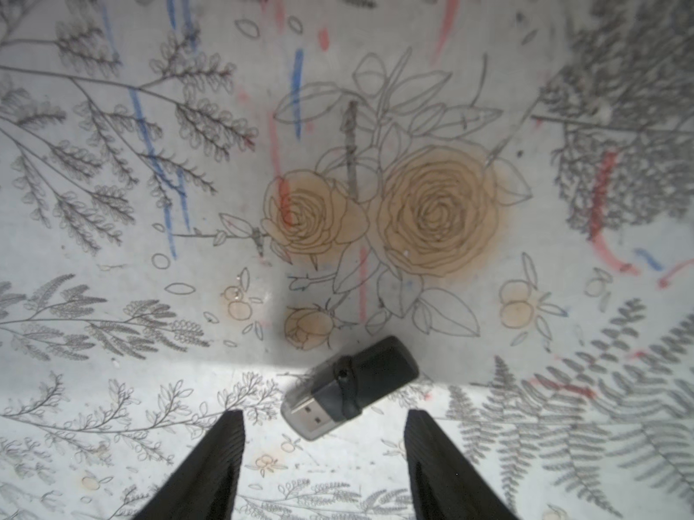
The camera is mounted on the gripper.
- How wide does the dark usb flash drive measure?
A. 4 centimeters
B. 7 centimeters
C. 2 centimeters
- C
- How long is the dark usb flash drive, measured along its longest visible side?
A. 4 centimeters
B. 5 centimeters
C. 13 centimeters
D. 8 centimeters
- B
